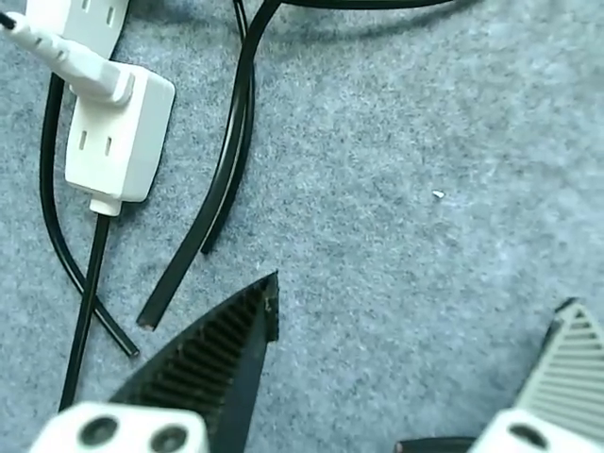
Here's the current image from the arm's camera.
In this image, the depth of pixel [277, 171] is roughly 6.1 inches.
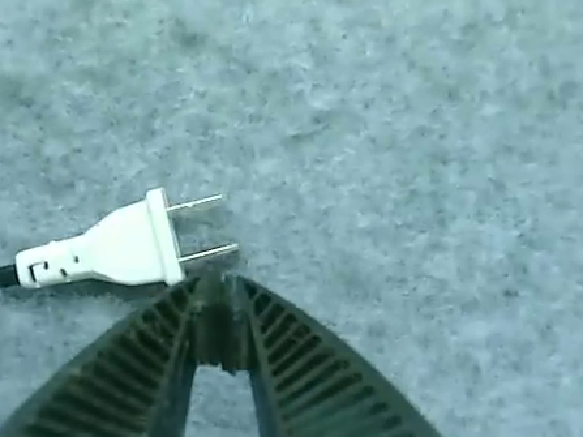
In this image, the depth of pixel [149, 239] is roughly 5.4 inches.
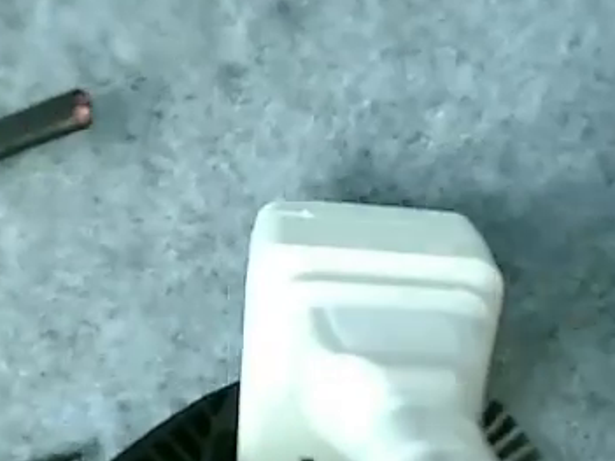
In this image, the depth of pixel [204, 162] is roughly 4.4 inches.
